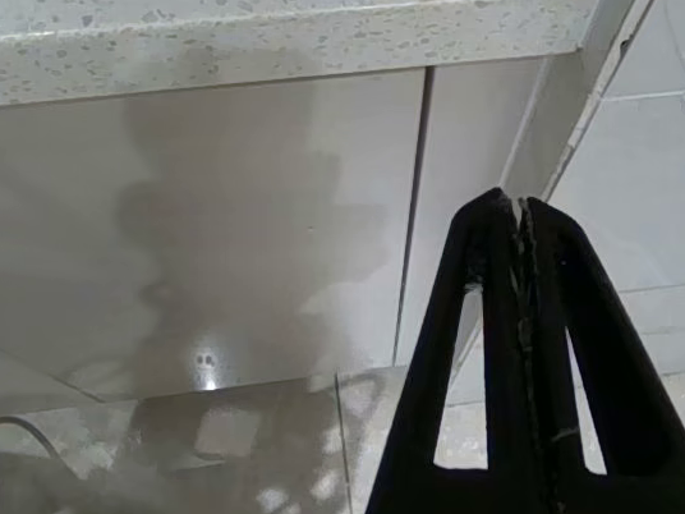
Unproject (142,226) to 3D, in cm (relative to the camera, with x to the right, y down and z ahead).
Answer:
(-10.7, -1.7, 46.2)

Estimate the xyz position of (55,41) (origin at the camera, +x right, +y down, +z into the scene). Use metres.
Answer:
(-0.091, -0.069, 0.275)

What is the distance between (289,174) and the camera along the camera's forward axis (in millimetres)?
412

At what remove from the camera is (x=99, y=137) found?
0.363 metres

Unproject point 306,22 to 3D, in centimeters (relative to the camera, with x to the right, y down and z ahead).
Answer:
(-1.1, -7.8, 27.3)

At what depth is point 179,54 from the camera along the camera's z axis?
0.285 metres

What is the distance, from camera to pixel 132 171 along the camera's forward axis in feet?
1.293

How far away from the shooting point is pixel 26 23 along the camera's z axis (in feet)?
0.900

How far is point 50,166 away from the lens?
38.5 cm

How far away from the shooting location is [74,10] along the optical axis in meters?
0.276

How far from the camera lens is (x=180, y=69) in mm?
295

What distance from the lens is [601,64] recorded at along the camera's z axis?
0.295m
